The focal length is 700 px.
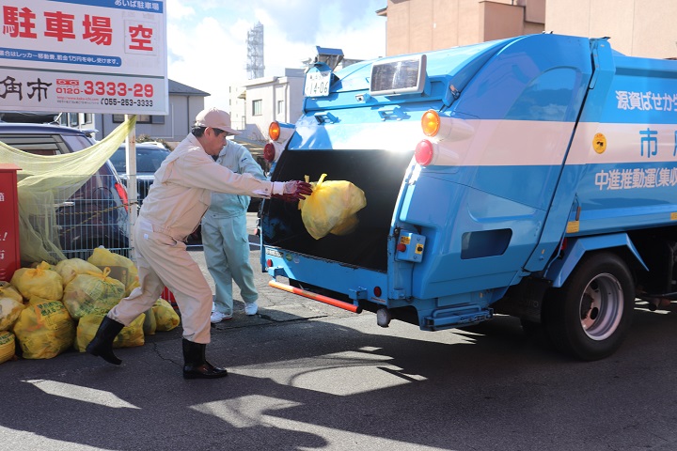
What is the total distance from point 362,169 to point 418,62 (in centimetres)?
112

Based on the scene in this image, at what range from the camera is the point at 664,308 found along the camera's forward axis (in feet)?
22.8

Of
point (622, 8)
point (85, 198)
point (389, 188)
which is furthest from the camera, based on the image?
point (622, 8)

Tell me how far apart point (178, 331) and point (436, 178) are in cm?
298

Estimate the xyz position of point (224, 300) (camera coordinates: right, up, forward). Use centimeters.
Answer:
(-106, -69, 649)

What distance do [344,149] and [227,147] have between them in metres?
1.60

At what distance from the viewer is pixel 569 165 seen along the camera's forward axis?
16.3ft

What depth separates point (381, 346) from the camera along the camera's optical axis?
585 centimetres

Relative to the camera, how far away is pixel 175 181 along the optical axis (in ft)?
15.6

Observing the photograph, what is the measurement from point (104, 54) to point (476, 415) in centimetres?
459

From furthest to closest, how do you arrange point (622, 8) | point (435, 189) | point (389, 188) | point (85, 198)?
1. point (622, 8)
2. point (85, 198)
3. point (389, 188)
4. point (435, 189)

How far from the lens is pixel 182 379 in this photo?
4.91 meters

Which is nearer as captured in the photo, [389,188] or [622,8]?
[389,188]

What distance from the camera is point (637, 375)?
5098 mm

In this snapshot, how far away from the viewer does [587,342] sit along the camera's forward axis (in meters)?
5.30

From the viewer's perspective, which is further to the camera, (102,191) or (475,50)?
(102,191)

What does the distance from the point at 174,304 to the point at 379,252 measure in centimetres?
257

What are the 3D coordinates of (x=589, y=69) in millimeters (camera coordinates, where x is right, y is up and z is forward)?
(1787, 1116, 4984)

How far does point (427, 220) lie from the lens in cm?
431

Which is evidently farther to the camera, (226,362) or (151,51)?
(151,51)

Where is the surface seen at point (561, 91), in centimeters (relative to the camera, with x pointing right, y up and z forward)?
(155, 93, 485)

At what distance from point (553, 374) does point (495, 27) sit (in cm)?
1823

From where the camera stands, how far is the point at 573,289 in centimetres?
518
